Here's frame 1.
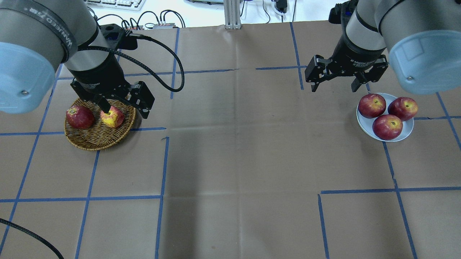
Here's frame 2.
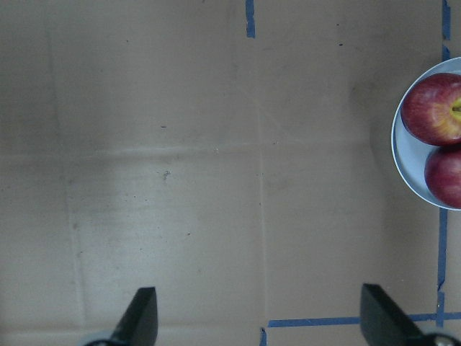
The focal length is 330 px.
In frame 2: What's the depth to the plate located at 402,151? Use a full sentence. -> The image puts the plate located at 402,151 at a depth of 40.4 cm.
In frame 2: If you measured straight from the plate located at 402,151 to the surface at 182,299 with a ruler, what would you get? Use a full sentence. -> The real-world distance between the plate located at 402,151 and the surface at 182,299 is approximately 33.6 cm.
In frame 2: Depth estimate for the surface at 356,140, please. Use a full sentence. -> From where the picture was taken, the surface at 356,140 is about 41.4 cm away.
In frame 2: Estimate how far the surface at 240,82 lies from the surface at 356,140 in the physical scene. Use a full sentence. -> The vector from the surface at 356,140 to the surface at 240,82 has a length of 16.2 cm.
